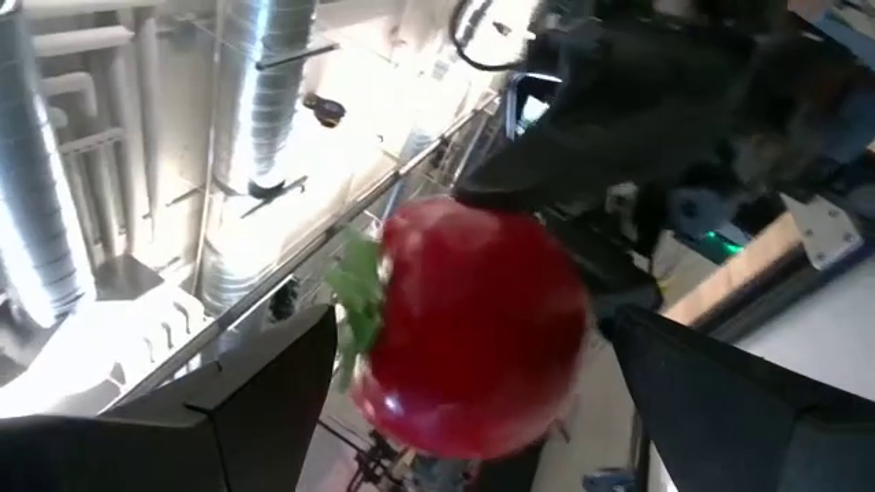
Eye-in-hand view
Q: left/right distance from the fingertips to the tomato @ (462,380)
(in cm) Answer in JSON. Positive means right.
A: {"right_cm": -0.6}
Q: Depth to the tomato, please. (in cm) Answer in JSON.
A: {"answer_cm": 8.8}
